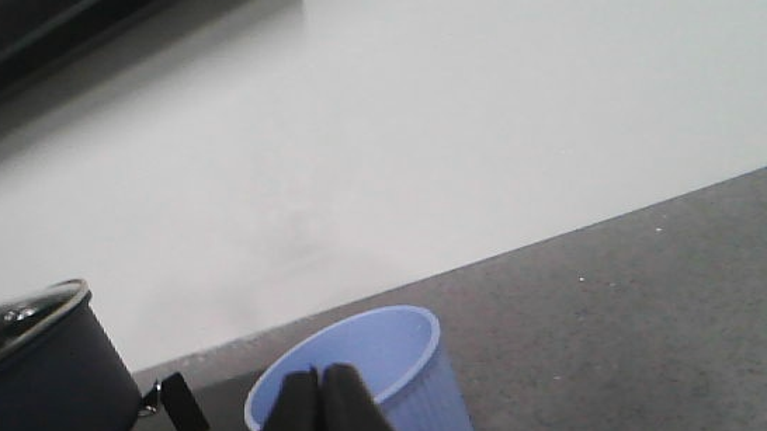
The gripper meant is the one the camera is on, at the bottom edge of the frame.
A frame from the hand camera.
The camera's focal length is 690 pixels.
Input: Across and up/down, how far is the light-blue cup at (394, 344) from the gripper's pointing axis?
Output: 1.2 in right / 3.0 in down.
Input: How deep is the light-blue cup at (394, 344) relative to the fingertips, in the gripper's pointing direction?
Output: 6.1 in.
